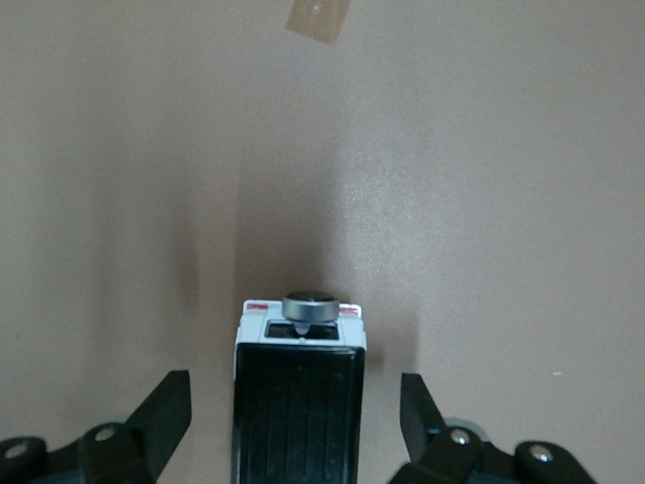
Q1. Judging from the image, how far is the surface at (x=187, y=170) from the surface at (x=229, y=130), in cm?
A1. About 2.5 centimetres.

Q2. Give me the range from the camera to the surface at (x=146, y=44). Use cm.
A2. About 16.7 centimetres.

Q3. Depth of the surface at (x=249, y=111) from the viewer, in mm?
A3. About 172 millimetres.

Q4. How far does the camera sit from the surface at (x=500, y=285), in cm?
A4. About 18.4 centimetres.

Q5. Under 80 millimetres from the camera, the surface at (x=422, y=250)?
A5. No.

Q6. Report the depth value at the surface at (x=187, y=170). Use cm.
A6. About 17.2 centimetres.

